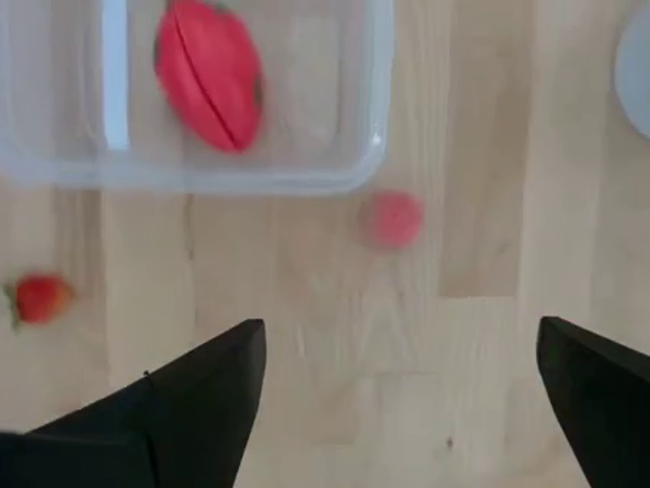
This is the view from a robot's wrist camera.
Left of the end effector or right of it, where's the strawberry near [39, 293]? left
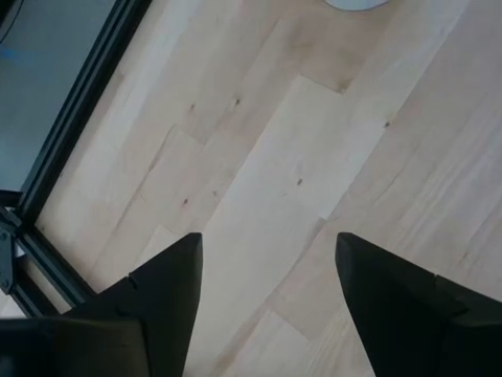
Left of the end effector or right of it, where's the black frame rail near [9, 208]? left
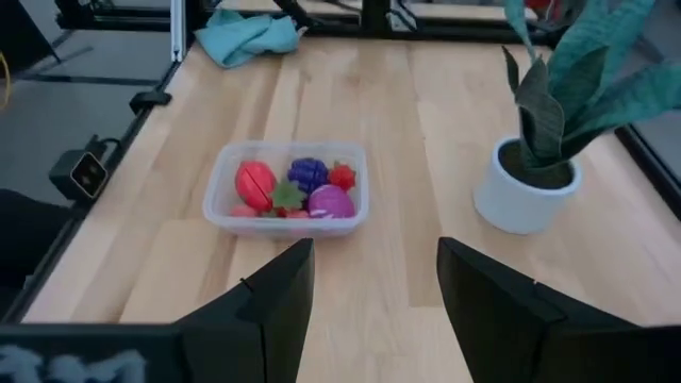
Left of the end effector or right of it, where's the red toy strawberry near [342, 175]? left
